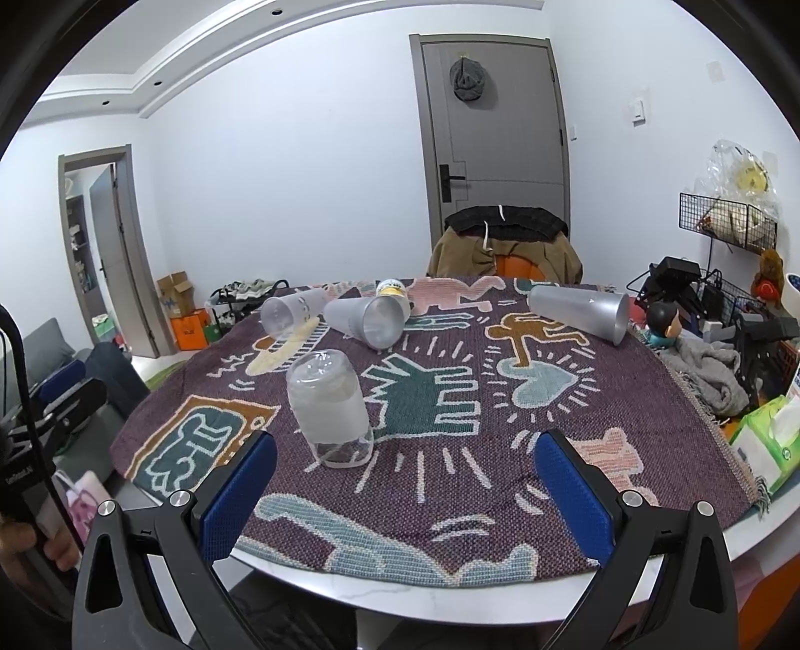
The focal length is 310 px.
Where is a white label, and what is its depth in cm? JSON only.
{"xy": [329, 423], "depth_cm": 25.0}
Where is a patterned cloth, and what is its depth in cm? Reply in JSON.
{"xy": [448, 504], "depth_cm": 23.3}
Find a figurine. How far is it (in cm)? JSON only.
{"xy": [665, 328], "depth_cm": 35.0}
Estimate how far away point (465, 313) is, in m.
0.583
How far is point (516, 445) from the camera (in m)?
0.276
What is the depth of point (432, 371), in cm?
41.9
